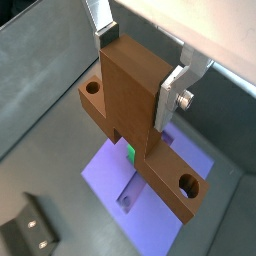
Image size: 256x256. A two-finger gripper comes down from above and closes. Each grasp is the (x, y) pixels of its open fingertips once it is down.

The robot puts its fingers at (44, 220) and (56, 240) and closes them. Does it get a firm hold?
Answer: No

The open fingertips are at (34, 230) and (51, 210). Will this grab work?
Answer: Yes

